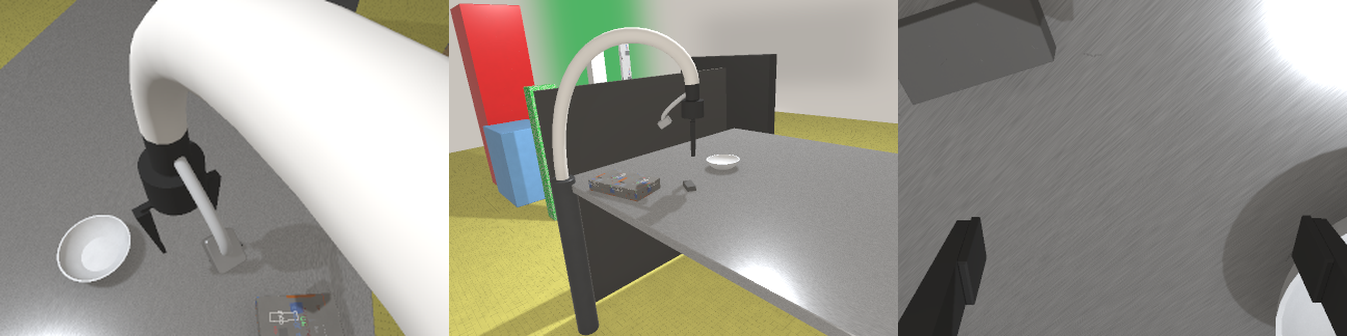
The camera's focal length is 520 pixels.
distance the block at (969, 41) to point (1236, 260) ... 175 millimetres.
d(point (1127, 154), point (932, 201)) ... 98 millimetres.
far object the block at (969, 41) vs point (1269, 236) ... Point (1269, 236).
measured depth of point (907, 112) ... 224 millimetres.
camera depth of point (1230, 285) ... 289 millimetres.
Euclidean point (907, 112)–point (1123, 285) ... 143 millimetres.
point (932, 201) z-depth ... 250 millimetres.
